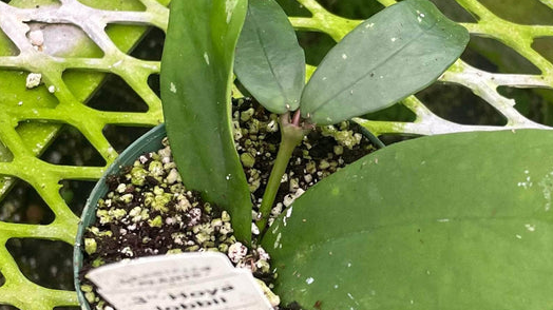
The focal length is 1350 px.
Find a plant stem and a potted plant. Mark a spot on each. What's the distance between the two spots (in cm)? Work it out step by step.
Plant stem: pixel (281, 163), depth: about 35.1 cm
Potted plant: pixel (360, 205), depth: about 32.3 cm
Offset in the image plane: about 2.3 cm
Depth offset = 35.1 - 32.3 = 2.8 cm
Straight-line distance = sqrt(offset in the image plane^2 + depth offset^2) = sqrt(2.3^2 + 2.8^2) = 3.6 cm
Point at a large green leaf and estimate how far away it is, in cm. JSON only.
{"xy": [506, 230], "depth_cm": 30.2}
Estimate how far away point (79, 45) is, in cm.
47.4
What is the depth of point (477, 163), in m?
0.309
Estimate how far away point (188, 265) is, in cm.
30.0
